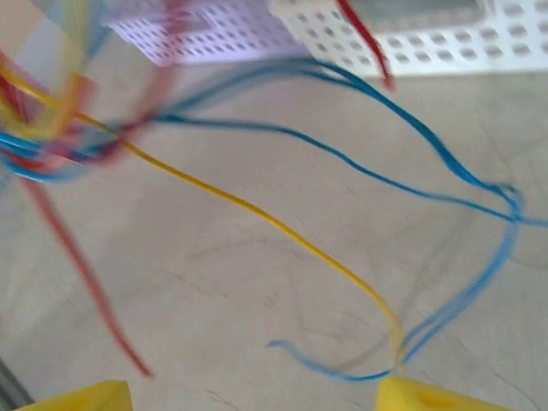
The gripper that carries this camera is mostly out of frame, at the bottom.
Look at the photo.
Looking through the wrist camera, do I go up or down to face the white basket at pixel <530, 18> head-on?
A: down B: up
B
I'm teleoperating. How do I nudge the gripper in its own frame to get to the lilac basket at pixel <232, 26>?
A: 1.4 cm left, 5.3 cm up, 37.9 cm forward B: 1.4 cm left, 5.3 cm down, 37.9 cm forward
A
At what distance from the camera does the white basket at pixel <530, 18> appear?
A: 14.5 cm B: 24.2 cm
B
What lateral offset do the fingertips have to make up to be aligned with the white basket at pixel <530, 18>?
A: 14.9 cm left B: 14.9 cm right
B
